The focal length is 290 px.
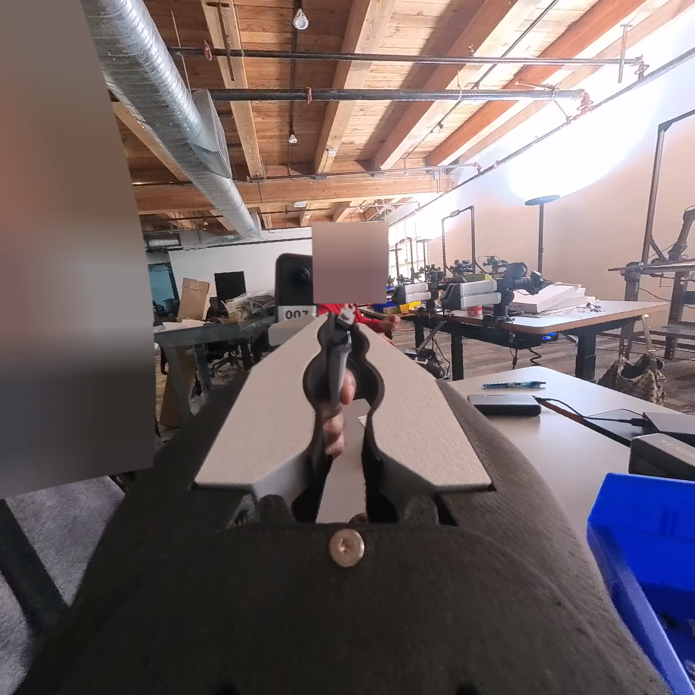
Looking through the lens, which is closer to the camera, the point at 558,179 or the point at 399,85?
the point at 399,85

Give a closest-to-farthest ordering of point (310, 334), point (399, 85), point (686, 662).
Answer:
point (310, 334) → point (686, 662) → point (399, 85)

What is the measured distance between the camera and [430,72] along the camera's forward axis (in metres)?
3.520

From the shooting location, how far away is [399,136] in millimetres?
4670

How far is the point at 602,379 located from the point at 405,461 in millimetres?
2051

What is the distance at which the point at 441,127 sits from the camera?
4.824 m

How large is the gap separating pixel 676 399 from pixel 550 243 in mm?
2905

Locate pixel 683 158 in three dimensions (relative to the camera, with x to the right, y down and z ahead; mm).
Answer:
(3206, -1799, 2778)

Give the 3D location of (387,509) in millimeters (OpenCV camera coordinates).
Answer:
(51, 206, 371)

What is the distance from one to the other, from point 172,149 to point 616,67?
4726 mm

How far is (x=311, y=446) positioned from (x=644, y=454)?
0.500m

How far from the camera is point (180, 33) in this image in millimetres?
2589

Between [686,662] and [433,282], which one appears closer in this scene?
[686,662]

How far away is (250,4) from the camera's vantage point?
8.006ft

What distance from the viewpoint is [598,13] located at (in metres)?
2.823

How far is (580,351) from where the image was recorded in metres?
1.407

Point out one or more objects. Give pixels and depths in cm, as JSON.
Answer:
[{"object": "table", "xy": [564, 447], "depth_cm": 47.1}, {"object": "blue bin", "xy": [647, 564], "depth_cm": 26.8}, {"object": "pen", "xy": [513, 384], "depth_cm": 70.8}]

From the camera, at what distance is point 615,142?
10.873 ft
